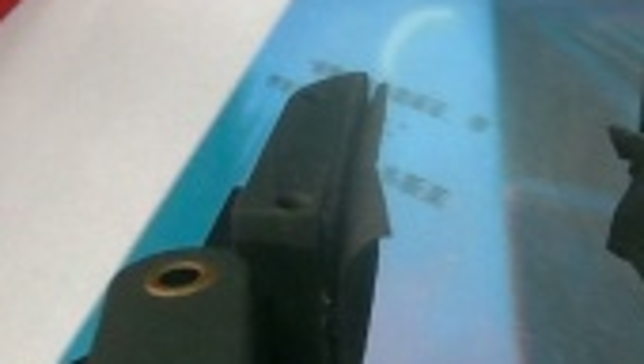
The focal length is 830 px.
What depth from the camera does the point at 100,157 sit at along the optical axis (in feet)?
0.98

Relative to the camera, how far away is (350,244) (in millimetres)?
82

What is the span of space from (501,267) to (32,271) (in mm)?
188

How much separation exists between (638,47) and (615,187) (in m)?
0.03

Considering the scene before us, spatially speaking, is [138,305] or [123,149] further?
[123,149]

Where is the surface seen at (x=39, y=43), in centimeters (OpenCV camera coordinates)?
(-11.6, -5.8, 35.4)

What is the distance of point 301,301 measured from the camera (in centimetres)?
7.5

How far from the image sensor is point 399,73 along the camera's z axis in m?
0.19

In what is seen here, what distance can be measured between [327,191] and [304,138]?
0.01 m

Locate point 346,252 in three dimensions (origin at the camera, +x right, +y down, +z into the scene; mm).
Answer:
(3, 7, 81)

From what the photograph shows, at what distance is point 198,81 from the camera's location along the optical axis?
11.37 inches

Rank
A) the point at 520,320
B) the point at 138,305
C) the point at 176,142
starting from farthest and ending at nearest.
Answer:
the point at 176,142 > the point at 520,320 > the point at 138,305

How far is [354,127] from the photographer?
3.59 inches

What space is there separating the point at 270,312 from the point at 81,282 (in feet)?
0.71

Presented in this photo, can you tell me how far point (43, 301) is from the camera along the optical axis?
0.930 ft

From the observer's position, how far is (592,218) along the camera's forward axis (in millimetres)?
152

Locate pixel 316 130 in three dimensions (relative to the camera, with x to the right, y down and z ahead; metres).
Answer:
(0.000, -0.006, 0.089)

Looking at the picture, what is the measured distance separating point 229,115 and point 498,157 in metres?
0.08

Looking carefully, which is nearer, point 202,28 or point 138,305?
point 138,305

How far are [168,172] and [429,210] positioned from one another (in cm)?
12.7

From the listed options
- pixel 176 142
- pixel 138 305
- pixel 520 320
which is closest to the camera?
pixel 138 305

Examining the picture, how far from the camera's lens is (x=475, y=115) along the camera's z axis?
17.5 centimetres
